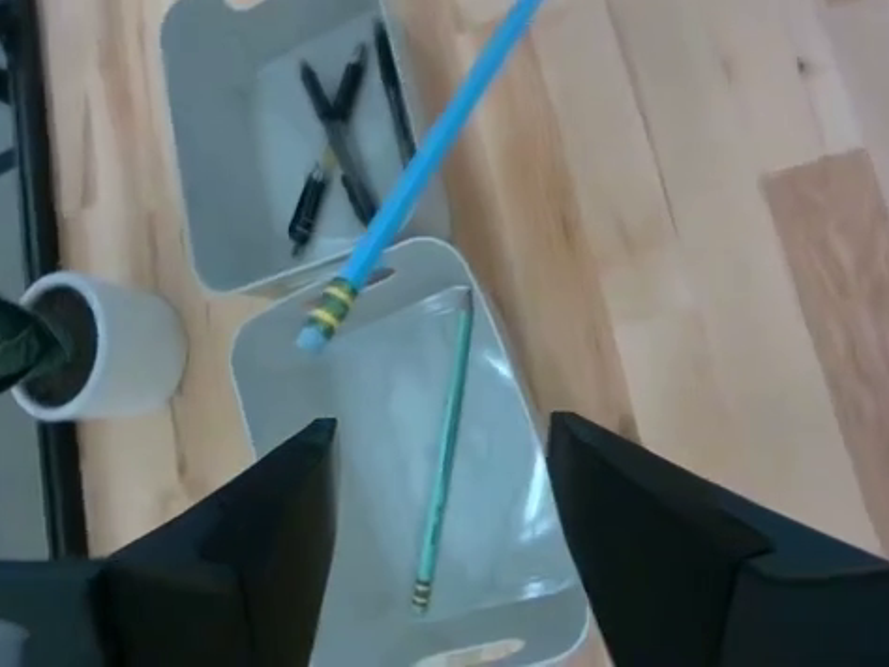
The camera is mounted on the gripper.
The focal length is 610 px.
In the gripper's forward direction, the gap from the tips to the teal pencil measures 21.3 cm.
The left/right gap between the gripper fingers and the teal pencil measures 2.5 cm to the right.
